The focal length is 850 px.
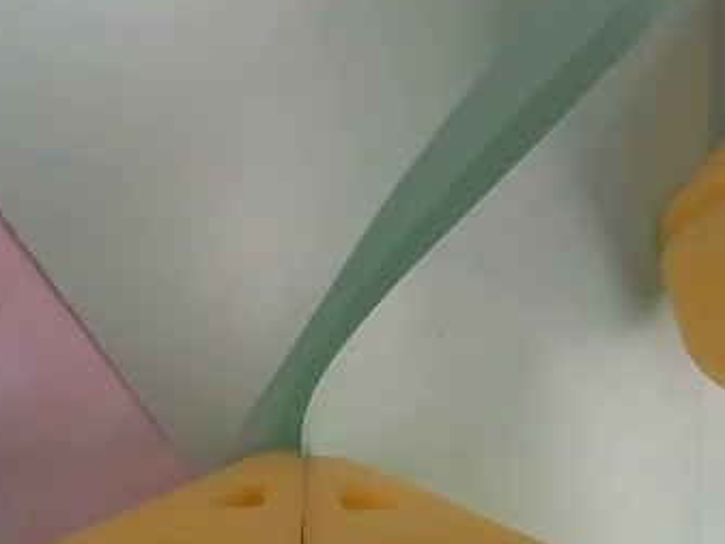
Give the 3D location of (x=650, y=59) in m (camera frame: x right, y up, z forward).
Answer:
(0.039, 0.029, 0.115)

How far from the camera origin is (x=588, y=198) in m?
0.11

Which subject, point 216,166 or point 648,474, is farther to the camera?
point 648,474

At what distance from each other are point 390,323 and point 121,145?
0.04m

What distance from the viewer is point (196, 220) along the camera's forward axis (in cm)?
9.4

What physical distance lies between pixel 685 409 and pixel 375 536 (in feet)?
0.20

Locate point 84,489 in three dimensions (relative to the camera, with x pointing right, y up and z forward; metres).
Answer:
(-0.030, -0.023, 0.091)

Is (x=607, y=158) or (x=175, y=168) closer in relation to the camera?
(x=175, y=168)

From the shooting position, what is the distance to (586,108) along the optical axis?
0.11m

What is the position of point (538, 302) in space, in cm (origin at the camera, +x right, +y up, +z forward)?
(2.2, -0.4, 11.0)

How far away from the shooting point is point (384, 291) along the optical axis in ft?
0.34

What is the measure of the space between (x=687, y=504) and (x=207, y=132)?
80 millimetres

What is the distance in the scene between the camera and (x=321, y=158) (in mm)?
99

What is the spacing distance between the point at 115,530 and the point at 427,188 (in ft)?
0.17

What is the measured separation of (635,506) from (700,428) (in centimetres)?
1.4

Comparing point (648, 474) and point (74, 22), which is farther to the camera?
point (648, 474)

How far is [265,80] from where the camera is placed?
96mm

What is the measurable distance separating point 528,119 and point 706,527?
60mm

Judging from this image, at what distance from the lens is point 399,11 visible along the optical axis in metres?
0.10

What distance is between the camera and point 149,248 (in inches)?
3.65

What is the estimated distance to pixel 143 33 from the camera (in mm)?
91
